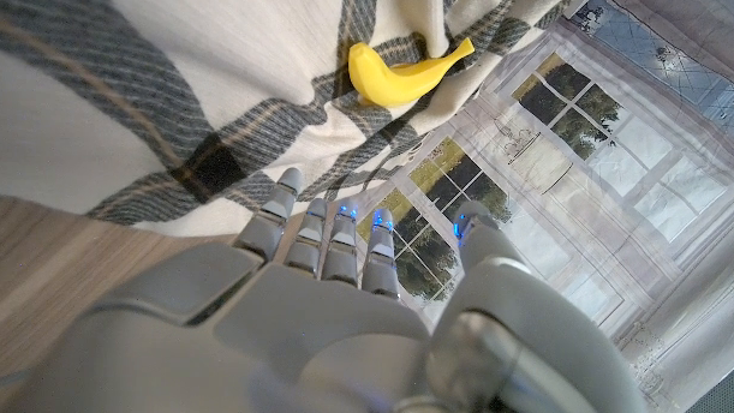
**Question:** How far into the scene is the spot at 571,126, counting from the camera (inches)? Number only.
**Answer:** 27.3

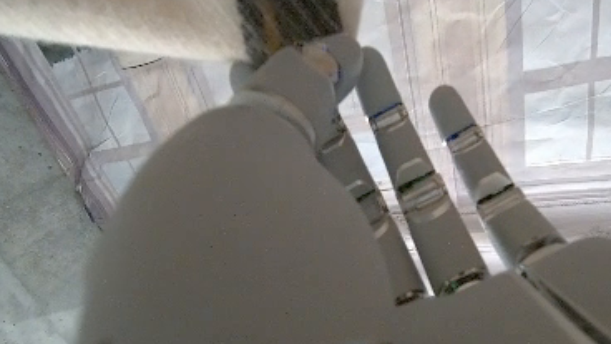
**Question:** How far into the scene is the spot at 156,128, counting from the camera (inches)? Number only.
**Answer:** 32.8

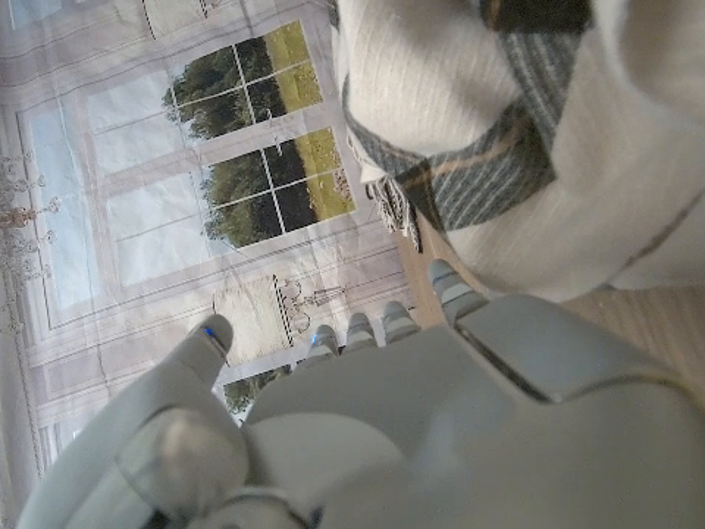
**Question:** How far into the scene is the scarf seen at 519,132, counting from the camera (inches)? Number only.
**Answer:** 5.6

